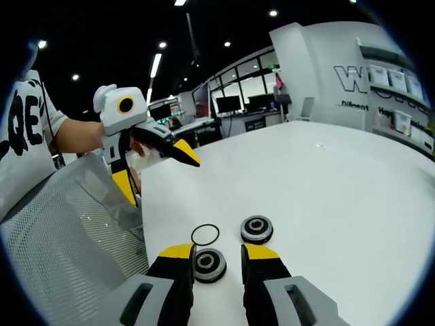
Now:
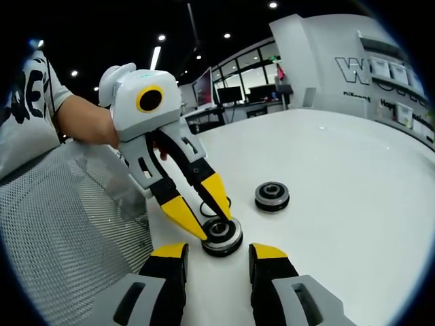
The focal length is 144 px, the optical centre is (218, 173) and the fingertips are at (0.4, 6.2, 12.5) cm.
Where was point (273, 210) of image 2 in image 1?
[258, 243]
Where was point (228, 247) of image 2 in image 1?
[213, 276]
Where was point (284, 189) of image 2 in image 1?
[268, 223]
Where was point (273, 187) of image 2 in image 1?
[258, 222]
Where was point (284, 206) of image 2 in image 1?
[269, 238]
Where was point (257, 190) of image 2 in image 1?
[243, 224]
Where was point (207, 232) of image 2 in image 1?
[195, 263]
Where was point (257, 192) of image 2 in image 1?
[243, 227]
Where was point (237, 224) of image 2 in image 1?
[221, 257]
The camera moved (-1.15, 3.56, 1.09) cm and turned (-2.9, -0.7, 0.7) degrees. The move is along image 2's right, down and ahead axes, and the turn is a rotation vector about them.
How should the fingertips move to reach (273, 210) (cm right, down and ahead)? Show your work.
In image 1: (258, 243)
Lens distortion: too large to triangulate
Depth ≈ 15.0 cm
Right of the camera ≈ 6.2 cm
Down from the camera ≈ 4.1 cm
Offset = (right, down, depth) − fingertips = (6.2, 4.1, 15.0) − (0.4, 6.2, 12.5) = (5.8, -2.1, 2.5) cm
Would the fingertips close on that exact spot? no
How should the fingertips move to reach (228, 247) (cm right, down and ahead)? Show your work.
In image 1: (213, 276)
Lens distortion: too large to triangulate
Depth ≈ 11.6 cm
Right of the camera ≈ 0.9 cm
Down from the camera ≈ 6.5 cm
Offset = (right, down, depth) − fingertips = (0.9, 6.5, 11.6) − (0.4, 6.2, 12.5) = (0.5, 0.3, -0.9) cm
Would the fingertips close on that exact spot? yes
